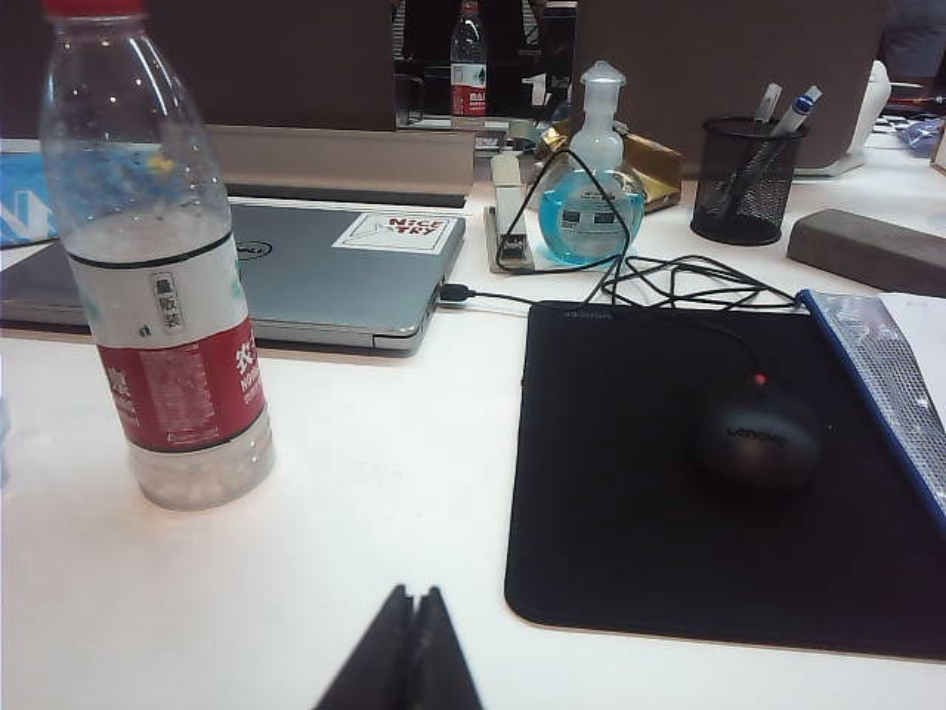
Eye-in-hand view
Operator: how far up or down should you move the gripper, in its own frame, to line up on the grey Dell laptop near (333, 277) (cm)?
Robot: 13.0 cm down
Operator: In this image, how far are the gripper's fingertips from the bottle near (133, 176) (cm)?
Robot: 21.4 cm
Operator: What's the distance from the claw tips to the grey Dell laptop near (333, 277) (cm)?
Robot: 42.2 cm
